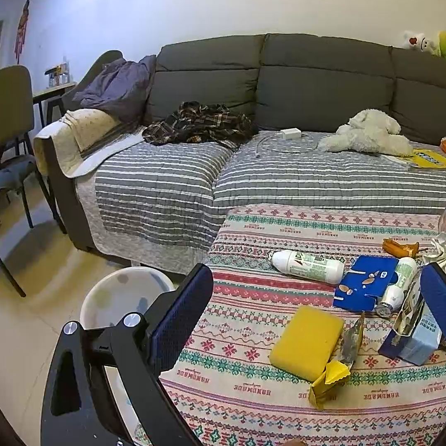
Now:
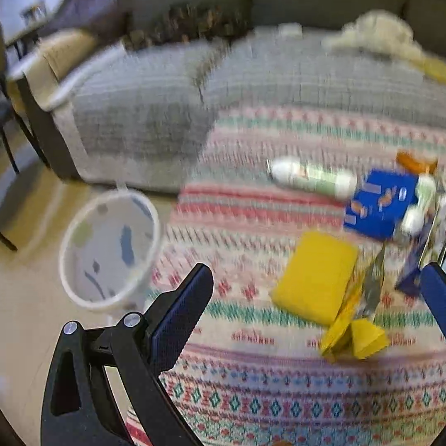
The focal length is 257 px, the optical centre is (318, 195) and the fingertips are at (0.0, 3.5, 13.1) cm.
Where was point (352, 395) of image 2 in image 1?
[339, 439]
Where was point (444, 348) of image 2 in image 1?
[427, 399]
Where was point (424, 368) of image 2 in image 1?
[408, 417]
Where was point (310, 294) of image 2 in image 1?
[302, 355]
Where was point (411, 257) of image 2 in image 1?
[392, 325]
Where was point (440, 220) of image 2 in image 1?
[415, 292]
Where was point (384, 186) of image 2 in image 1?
[369, 271]
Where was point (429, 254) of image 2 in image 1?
[404, 319]
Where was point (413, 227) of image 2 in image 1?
[393, 301]
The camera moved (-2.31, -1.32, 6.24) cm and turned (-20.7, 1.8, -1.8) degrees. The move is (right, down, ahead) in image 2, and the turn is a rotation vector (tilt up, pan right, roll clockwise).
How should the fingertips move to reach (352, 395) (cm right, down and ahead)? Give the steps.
Match in image 1: (339, 439)
Lens distortion: too large to triangulate
Depth by eye ≈ 17.7 cm
Right of the camera ≈ 3.1 cm
Down from the camera ≈ 18.0 cm
From the fingertips = (right, down, depth) - fingertips = (3.1, 18.0, 17.7) - (0.0, 3.5, 13.1) = (3.1, 14.5, 4.6) cm
Is that point where the fingertips would close? no
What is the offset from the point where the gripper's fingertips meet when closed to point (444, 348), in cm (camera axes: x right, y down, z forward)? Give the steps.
Match in image 1: (427, 399)
Lens distortion: too large to triangulate
Depth by eye ≈ 20.8 cm
Right of the camera ≈ 13.1 cm
Down from the camera ≈ 15.9 cm
From the fingertips = (right, down, depth) - fingertips = (13.1, 15.9, 20.8) - (0.0, 3.5, 13.1) = (13.1, 12.4, 7.7) cm
Is that point where the fingertips would close? no
